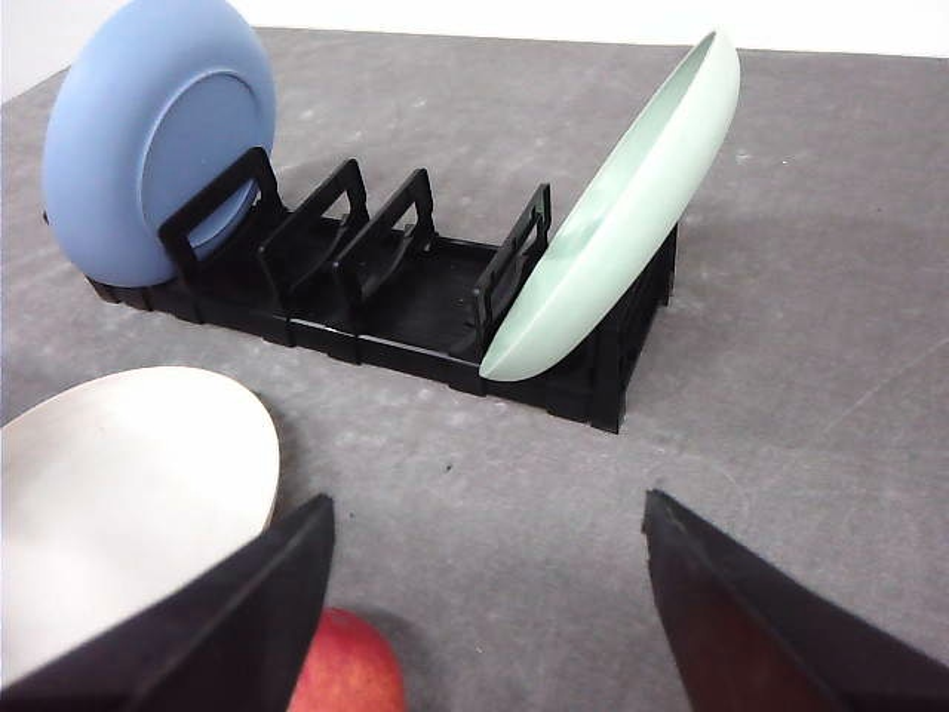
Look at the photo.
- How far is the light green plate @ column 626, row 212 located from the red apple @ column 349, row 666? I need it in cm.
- approx 18.7 centimeters
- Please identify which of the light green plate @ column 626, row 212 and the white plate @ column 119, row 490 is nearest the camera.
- It looks like the light green plate is nearer.
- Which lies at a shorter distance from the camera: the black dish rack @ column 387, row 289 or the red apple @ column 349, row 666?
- The red apple is nearer.
